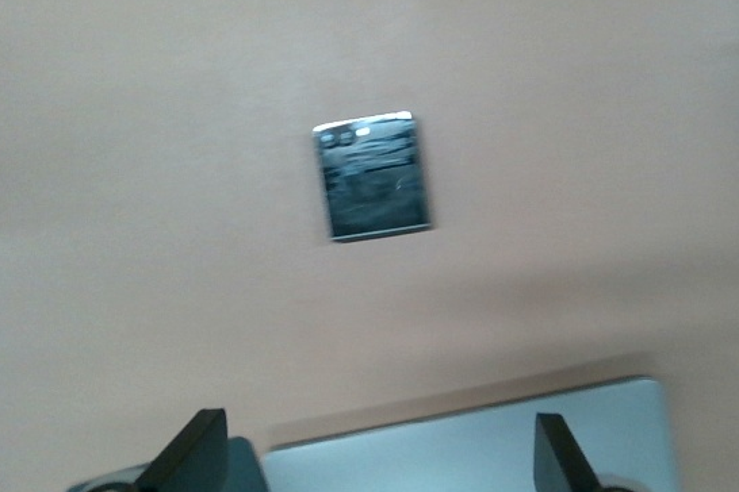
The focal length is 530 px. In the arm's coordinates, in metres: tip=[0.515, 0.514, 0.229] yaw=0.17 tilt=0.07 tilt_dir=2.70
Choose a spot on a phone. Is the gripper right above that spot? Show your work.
Phone: at (367, 153)
Going straight down, the gripper lands at: (420, 293)
Offset right in the picture ≈ -0.037 m
Offset up in the picture ≈ 0.103 m
Picture right, in the arm's axes = (cos(yaw), sin(yaw)) = (cos(0.17), sin(0.17)) = (0.986, 0.169)
Picture up, in the arm's axes = (-sin(yaw), cos(yaw)) = (-0.169, 0.986)
Move = offset right × picture right + offset up × picture up = -0.037 × (0.986, 0.169) + 0.103 × (-0.169, 0.986) = (-0.054, 0.095) m
New position = tip + move = (0.515, 0.514) + (-0.054, 0.095) = (0.461, 0.609) m
Distance to move = √((-0.054)² + 0.095²) = 0.109 m
Lined up (within 0.02 m)? 0.109 ≥ 0.02, so no
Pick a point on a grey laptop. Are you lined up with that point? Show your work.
Grey laptop: at (418, 489)
Going straight down, the gripper lands at: (420, 293)
Offset right in the picture ≈ -0.004 m
Offset up in the picture ≈ -0.149 m
Picture right, in the arm's axes = (cos(yaw), sin(yaw)) = (cos(0.17), sin(0.17)) = (0.986, 0.169)
Picture up, in the arm's axes = (-sin(yaw), cos(yaw)) = (-0.169, 0.986)
Move = offset right × picture right + offset up × picture up = -0.004 × (0.986, 0.169) + (-0.149) × (-0.169, 0.986) = (0.021, -0.148) m
New position = tip + move = (0.515, 0.514) + (0.021, -0.148) = (0.536, 0.366) m
Distance to move = √(0.021² + (-0.148)²) = 0.149 m
Lined up (within 0.02 m)? 0.149 ≥ 0.02, so no
